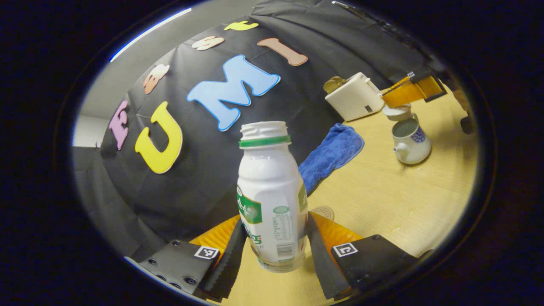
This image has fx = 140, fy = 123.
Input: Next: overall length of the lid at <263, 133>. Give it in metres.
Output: Looks like 0.031 metres.
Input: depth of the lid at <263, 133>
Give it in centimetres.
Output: The lid at <263, 133> sits about 8.8 centimetres away.
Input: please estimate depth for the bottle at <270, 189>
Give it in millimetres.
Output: It's about 83 millimetres away.
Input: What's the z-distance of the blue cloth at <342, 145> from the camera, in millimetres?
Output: The depth is 412 millimetres.
